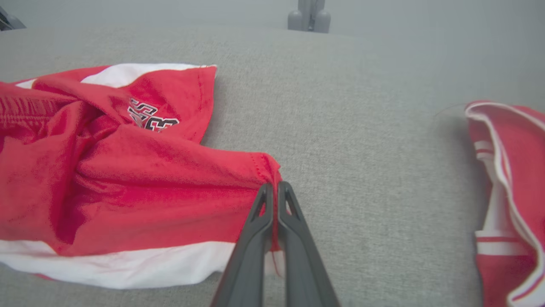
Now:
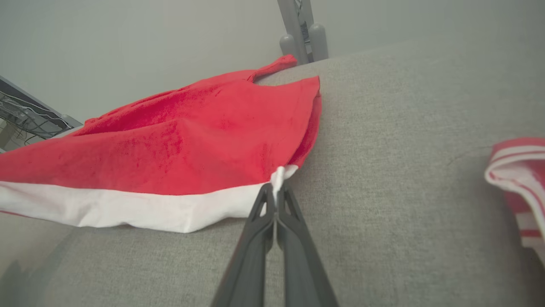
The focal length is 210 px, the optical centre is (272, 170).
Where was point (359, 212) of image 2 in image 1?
[377, 132]
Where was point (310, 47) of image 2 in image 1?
[313, 28]
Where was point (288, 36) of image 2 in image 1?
[298, 13]
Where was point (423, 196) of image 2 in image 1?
[418, 130]
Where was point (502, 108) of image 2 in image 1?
[468, 92]
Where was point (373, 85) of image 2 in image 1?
[387, 58]
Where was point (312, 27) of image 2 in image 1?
[321, 12]
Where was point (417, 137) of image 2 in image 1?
[416, 96]
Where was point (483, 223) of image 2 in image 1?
[451, 149]
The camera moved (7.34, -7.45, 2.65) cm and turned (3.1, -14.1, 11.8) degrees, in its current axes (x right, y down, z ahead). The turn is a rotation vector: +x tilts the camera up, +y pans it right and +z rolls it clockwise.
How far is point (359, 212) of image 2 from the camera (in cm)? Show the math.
Match in image 1: (377, 132)
Lens distortion: small
With the camera's turn undone = (377, 132) rotated by (-3.1, 14.1, -11.8) degrees = (439, 108)
Disparity in y = 108 - 212 = -104 px
Pixels from centre = 108 - 170 = -62 px
Depth = (focal length * move down - pixels from centre * move ahead) / disparity = (210 * (-7.45) - (-62) * 2.65) / (-104) = (-1564.5 - (-164.3)) / (-104) = -1400.2 / (-104) = 13.5 cm
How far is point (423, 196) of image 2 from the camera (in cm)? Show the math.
Match in image 1: (418, 130)
Lens distortion: small
With the camera's turn undone = (418, 130) rotated by (-3.1, 14.1, -11.8) degrees = (495, 92)
Disparity in y = 92 - 196 = -104 px
Pixels from centre = 92 - 170 = -78 px
Depth = (focal length * move down - pixels from centre * move ahead) / disparity = (210 * (-7.45) - (-78) * 2.65) / (-104) = (-1564.5 - (-206.7)) / (-104) = -1357.8 / (-104) = 13.1 cm
